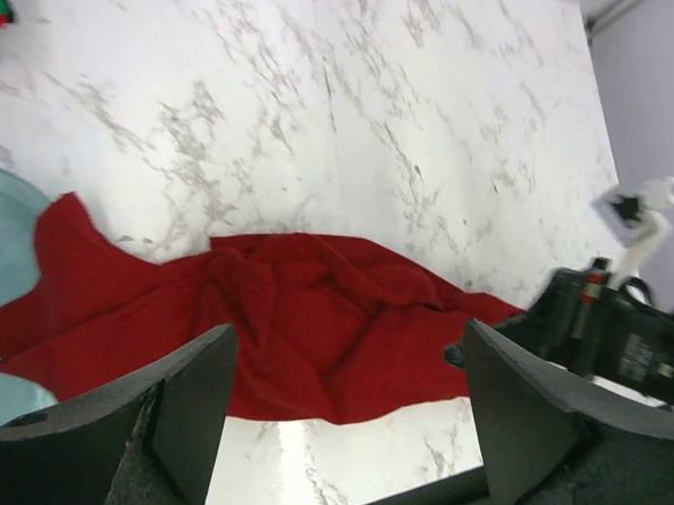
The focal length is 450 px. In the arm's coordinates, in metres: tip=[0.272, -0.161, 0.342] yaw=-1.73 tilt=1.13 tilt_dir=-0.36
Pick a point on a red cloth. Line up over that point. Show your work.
Red cloth: pixel (344, 325)
Going straight down, the gripper lands at: (218, 360)
Error right in the picture ≈ 0.126 m
Error up in the picture ≈ 0.037 m
Picture right, in the arm's axes = (cos(yaw), sin(yaw)) = (cos(-1.73), sin(-1.73)) = (-0.159, -0.987)
Picture up, in the arm's axes = (-sin(yaw), cos(yaw)) = (0.987, -0.159)
Move = error right × picture right + error up × picture up = 0.126 × (-0.159, -0.987) + 0.037 × (0.987, -0.159) = (0.016, -0.130) m
New position = tip + move = (0.272, -0.161) + (0.016, -0.130) = (0.288, -0.291) m
Length of the move = √(0.016² + (-0.130)²) = 0.131 m
Lined up to begin with (within 0.02 m)? 0.131 ≥ 0.02, so no
